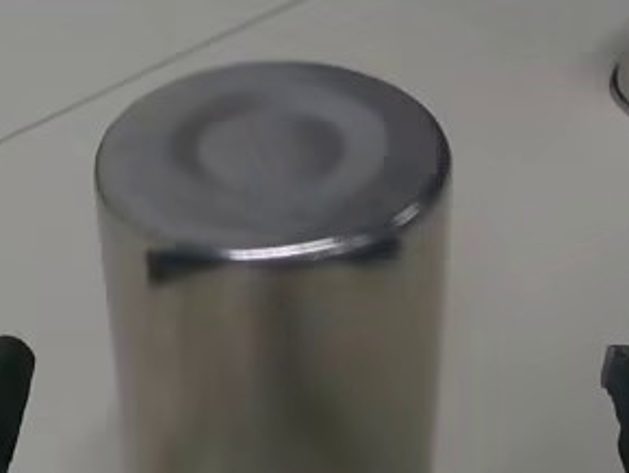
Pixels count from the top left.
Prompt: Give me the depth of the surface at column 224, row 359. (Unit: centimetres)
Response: About 10.4 centimetres.

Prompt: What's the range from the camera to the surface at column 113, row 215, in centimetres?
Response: About 10.2 centimetres.

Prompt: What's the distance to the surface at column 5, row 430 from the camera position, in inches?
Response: About 3.6 inches.

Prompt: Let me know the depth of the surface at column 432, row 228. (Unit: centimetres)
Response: About 10.8 centimetres.

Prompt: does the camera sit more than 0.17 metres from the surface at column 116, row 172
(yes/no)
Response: No.

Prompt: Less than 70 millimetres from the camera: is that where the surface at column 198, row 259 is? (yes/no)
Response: No.

